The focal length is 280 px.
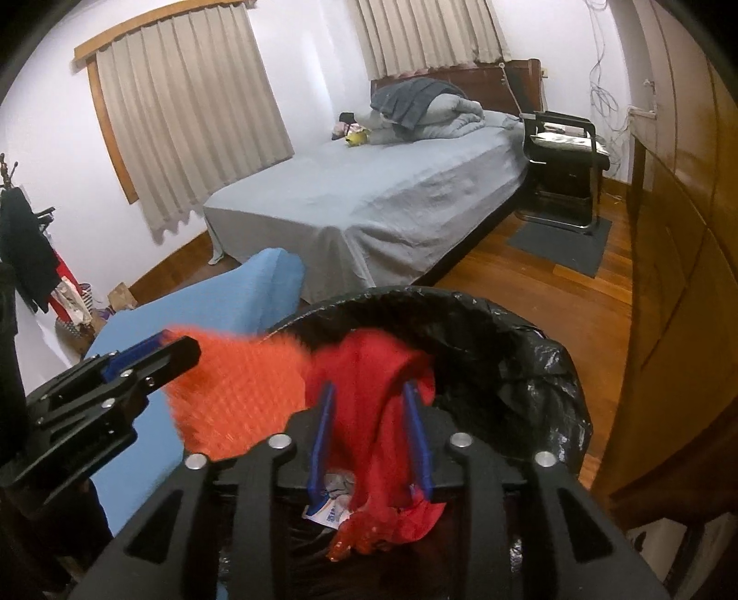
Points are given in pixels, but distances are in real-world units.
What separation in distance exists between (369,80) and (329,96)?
1.809 feet

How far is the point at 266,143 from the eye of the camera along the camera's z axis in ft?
7.426

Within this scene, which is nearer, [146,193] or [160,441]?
[160,441]

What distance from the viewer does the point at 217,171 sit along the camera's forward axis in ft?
6.735

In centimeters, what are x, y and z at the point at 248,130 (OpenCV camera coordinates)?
(-113.6, -173.0, 207.5)

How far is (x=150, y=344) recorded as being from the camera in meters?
0.130

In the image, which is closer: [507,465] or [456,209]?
[507,465]

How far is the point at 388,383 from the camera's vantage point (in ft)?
0.366

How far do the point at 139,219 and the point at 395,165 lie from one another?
222.4cm

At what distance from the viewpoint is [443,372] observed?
12.28 inches

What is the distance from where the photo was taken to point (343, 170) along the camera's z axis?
114.0 centimetres

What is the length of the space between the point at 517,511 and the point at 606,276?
134.4 centimetres

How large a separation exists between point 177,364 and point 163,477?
0.210 m

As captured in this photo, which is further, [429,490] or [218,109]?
[218,109]

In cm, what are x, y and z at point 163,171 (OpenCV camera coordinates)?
(-173.6, -119.9, 168.4)

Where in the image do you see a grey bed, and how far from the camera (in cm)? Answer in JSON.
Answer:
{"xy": [369, 194], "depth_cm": 78.2}

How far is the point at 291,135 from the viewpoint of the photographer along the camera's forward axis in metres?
2.462

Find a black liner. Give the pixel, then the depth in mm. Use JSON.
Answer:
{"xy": [461, 296], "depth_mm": 274}

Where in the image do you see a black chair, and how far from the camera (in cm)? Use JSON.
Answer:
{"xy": [563, 162], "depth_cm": 100.4}

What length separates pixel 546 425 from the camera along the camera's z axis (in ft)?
0.504

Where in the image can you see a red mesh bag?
(369, 416)
